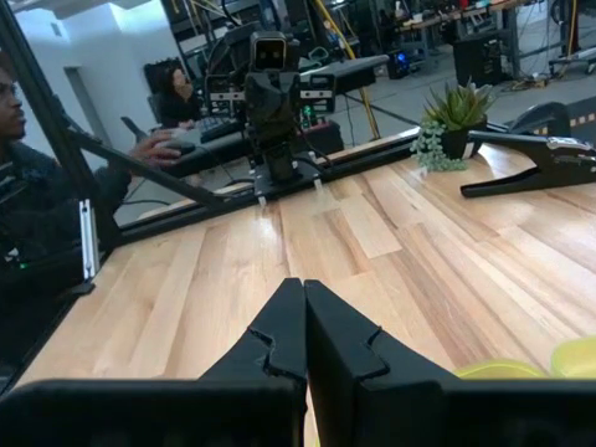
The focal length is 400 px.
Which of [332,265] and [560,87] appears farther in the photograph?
[560,87]

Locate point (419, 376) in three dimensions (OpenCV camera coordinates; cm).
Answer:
(1.7, 2.2, 5.9)

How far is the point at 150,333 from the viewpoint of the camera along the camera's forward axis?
1.479ft

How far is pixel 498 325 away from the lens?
33.1 centimetres

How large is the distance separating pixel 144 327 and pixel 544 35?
500.3 cm

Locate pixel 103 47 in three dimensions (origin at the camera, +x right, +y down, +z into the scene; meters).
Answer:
(-2.446, -2.210, 4.885)

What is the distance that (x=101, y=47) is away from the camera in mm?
4879

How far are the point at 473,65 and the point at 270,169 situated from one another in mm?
4223

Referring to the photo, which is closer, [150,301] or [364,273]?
[364,273]

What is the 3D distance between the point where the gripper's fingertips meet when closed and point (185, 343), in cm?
34.7

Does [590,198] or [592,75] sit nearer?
[590,198]

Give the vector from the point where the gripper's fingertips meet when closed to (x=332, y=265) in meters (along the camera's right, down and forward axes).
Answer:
(0.037, 0.030, 0.373)

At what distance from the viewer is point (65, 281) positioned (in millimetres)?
722

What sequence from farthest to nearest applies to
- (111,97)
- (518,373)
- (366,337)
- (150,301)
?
(111,97), (150,301), (518,373), (366,337)

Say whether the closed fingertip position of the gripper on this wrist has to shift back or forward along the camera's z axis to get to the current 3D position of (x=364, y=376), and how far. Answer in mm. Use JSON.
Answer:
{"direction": "back", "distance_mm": 49}

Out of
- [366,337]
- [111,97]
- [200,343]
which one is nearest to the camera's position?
[366,337]

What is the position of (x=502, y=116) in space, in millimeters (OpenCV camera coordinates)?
(1634, -863, 3363)

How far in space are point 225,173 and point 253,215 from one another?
42.9 cm

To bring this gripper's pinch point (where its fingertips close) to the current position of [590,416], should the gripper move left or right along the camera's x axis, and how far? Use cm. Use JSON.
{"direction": "right", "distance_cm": 2.4}

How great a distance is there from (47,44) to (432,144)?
547.2cm

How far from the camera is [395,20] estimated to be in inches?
199.39

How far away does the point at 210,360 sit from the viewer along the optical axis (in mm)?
382

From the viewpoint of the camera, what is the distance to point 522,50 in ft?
13.716

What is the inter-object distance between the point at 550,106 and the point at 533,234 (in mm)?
330

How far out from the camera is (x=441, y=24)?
4.923m

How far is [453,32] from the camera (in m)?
4.833
